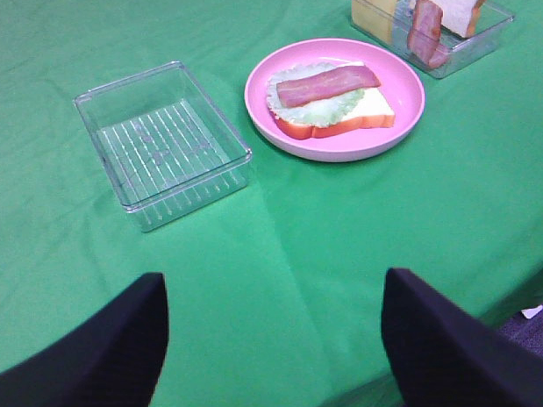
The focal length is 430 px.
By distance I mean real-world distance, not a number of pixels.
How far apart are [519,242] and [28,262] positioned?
1.514 feet

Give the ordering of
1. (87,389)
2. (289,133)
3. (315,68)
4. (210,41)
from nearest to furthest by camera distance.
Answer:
(87,389), (289,133), (315,68), (210,41)

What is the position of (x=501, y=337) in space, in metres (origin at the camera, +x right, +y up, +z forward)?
(0.044, -0.025, 0.084)

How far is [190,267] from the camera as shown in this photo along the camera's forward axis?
1.328 feet

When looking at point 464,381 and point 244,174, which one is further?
point 244,174

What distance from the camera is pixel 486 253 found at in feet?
1.328

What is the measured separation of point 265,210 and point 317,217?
5.4 centimetres

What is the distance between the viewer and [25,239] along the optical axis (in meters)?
0.431

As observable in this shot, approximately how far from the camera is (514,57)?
58.6 centimetres

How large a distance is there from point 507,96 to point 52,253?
54.8cm

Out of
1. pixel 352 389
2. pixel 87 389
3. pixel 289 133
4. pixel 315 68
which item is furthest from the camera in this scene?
pixel 315 68

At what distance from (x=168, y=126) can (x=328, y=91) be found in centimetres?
19.7

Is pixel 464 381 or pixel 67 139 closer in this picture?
pixel 464 381

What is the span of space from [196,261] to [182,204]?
6.0cm

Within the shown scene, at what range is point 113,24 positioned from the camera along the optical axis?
67.6 cm

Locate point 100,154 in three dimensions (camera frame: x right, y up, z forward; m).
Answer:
(-0.173, 0.050, 0.440)

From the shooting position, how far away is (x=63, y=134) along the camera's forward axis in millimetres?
522

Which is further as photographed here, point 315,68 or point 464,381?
point 315,68

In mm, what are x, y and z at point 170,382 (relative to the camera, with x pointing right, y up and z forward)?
(-78, -138, 343)

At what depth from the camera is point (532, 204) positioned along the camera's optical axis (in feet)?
1.433

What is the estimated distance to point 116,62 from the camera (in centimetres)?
61.0

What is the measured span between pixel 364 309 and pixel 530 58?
0.447 meters

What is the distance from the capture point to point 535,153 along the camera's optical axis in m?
0.478
